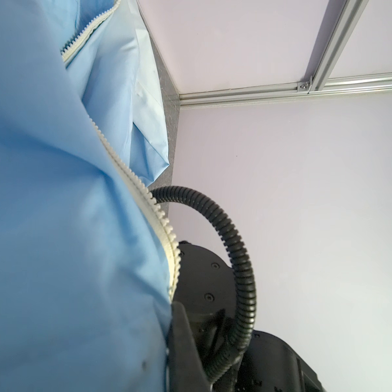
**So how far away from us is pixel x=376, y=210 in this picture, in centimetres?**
65.4 cm

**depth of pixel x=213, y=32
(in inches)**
20.6 in

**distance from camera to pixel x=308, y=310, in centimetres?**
65.5 cm

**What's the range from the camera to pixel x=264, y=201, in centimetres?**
70.3 cm

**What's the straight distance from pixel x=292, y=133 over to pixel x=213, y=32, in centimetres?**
35.3 cm

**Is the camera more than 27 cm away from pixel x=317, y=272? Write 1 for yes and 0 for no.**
1

